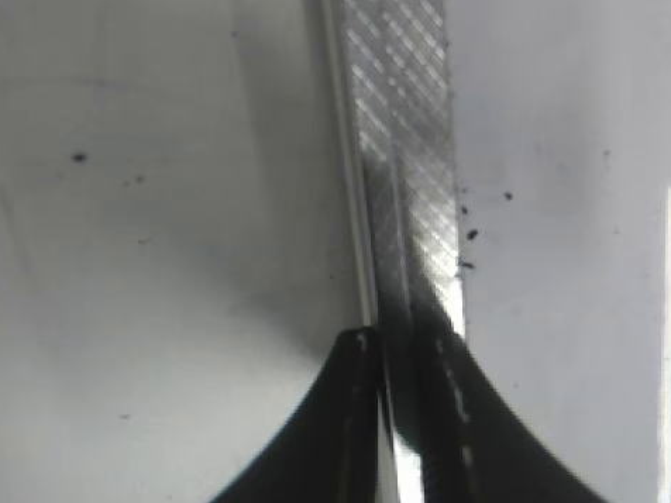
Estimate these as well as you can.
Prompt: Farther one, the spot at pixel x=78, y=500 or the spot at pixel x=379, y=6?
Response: The spot at pixel x=78, y=500, it's more distant.

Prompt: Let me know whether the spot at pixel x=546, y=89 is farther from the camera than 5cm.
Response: Yes

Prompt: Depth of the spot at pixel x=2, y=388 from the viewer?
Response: 10.9cm or so.

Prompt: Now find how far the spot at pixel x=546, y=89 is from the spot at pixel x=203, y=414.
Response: The distance is about 7.6cm.

